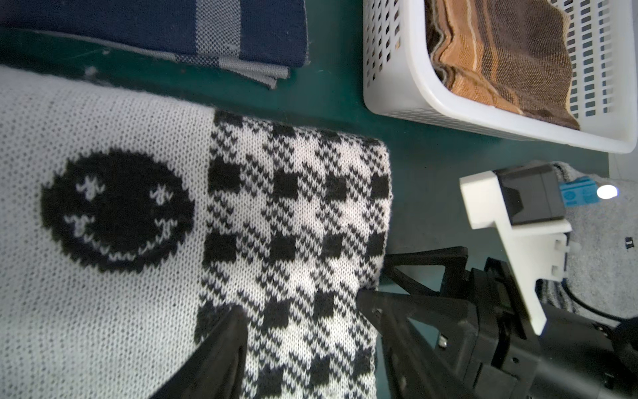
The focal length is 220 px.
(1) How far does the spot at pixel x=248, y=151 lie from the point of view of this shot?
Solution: 5.8 inches
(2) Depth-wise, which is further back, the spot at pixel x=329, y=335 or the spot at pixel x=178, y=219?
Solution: The spot at pixel x=329, y=335
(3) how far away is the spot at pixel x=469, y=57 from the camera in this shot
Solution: 9.2 inches
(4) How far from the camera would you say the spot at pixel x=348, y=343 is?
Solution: 7.0 inches
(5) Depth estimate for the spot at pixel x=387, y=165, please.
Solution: 7.3 inches
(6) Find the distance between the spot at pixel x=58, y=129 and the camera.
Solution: 4.5 inches
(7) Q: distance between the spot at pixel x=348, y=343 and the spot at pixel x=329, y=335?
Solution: 0.8 inches
